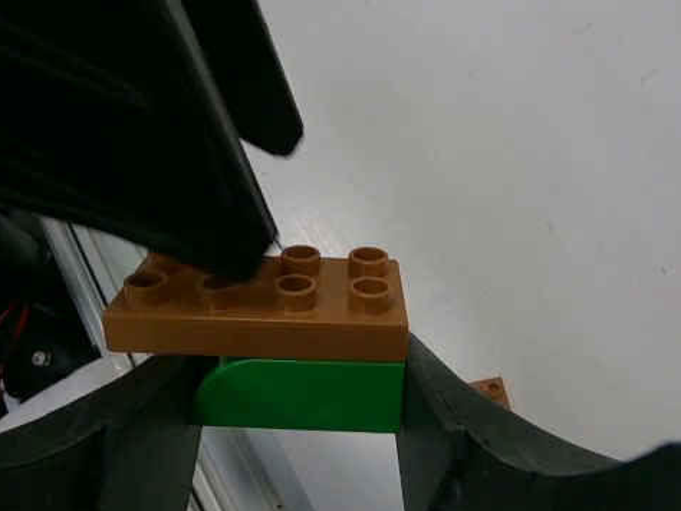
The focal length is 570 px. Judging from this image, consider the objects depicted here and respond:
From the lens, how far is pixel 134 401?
9.4 cm

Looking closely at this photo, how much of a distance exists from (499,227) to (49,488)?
377 millimetres

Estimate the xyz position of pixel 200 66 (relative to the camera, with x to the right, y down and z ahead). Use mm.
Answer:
(-23, -31, 93)

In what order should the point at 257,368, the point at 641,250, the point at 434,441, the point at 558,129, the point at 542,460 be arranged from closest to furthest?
the point at 542,460
the point at 434,441
the point at 257,368
the point at 641,250
the point at 558,129

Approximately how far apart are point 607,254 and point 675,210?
60mm

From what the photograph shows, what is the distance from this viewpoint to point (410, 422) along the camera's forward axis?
120 millimetres

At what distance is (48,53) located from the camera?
8.7 cm

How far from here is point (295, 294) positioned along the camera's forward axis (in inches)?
4.49

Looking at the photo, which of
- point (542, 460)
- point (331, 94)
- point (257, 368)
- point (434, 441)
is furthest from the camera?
point (331, 94)

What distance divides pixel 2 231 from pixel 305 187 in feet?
0.713

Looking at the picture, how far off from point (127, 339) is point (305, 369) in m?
0.038

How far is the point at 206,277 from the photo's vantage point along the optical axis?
0.119 metres

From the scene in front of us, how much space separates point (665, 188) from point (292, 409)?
1.250 feet

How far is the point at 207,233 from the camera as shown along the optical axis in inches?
4.13

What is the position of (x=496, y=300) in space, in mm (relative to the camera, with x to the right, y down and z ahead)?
(106, 31, 388)

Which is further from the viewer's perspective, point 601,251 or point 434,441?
point 601,251

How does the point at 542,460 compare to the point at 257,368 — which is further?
the point at 257,368

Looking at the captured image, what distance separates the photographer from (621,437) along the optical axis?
0.347m

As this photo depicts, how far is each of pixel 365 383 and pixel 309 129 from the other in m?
0.363

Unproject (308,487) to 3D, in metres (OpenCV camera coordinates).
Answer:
(-0.021, 0.148, 0.355)

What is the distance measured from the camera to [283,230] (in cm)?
42.6

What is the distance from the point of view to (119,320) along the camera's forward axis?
0.114m

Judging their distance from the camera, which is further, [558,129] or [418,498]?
[558,129]
